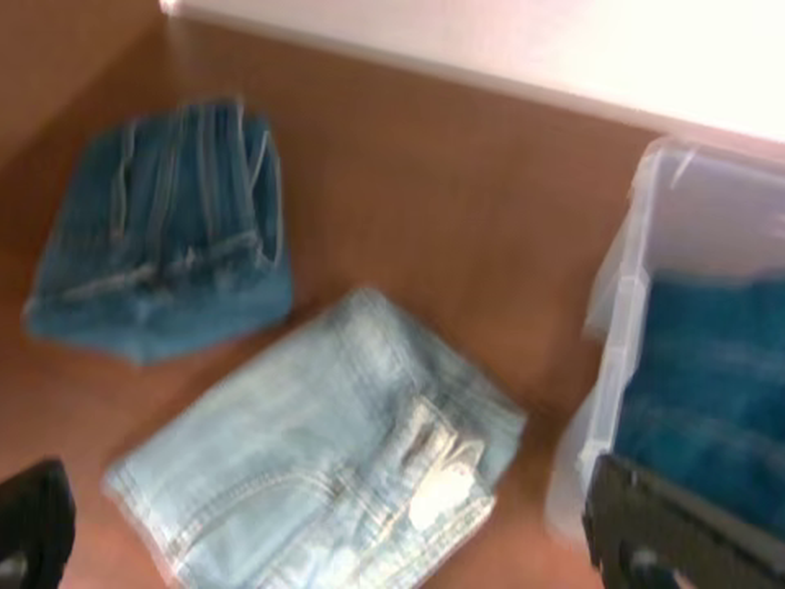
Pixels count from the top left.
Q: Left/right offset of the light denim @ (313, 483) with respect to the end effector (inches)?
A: Around 0.6 in left.
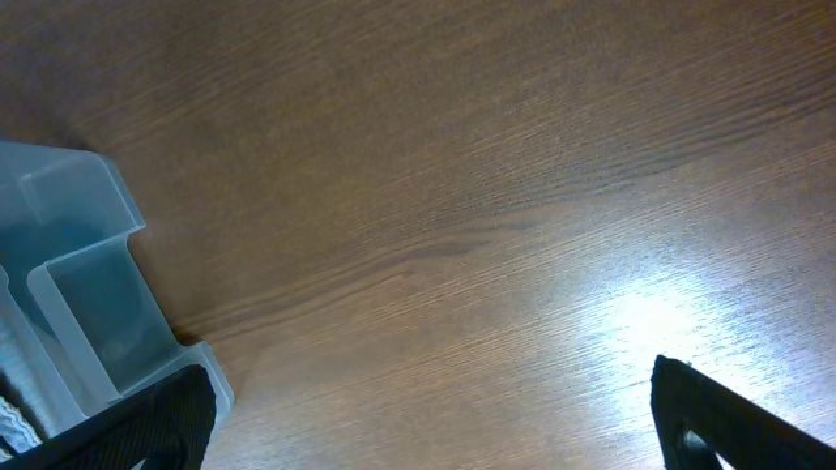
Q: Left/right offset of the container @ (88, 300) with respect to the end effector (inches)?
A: Around 8.6 in left.
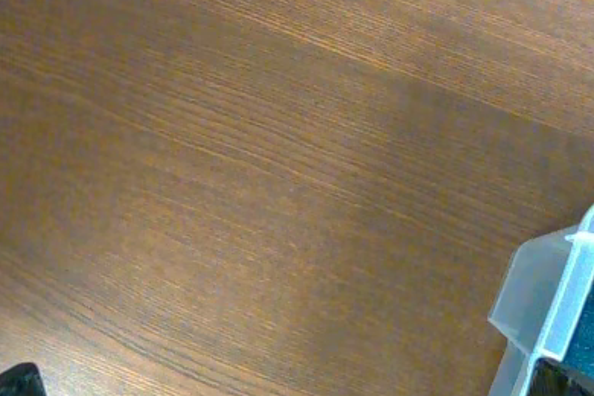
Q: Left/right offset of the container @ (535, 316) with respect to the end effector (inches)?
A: Around 4.7 in right.
